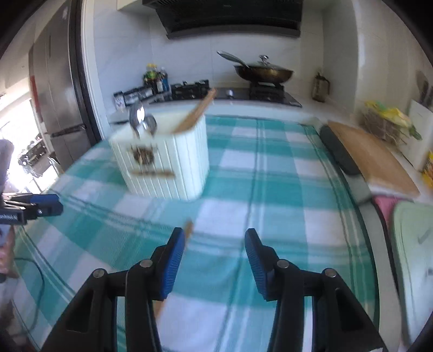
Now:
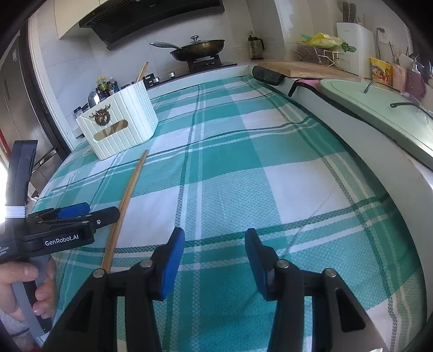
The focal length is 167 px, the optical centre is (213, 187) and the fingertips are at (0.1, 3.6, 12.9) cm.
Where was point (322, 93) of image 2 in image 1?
[388, 232]
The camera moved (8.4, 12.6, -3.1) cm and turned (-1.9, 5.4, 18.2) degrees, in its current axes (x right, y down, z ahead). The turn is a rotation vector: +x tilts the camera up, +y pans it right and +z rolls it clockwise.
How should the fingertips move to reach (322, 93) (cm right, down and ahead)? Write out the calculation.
In image 1: (388, 232)
Lens distortion: too large to triangulate
Depth ≈ 17.0 cm
Right of the camera ≈ 15.3 cm
Down from the camera ≈ -13.3 cm
From the fingertips = (right, down, depth) - fingertips = (15.3, -13.3, 17.0) - (0.1, 3.6, 12.9) = (15.2, -16.9, 4.1) cm
Would the fingertips close on that exact spot? no
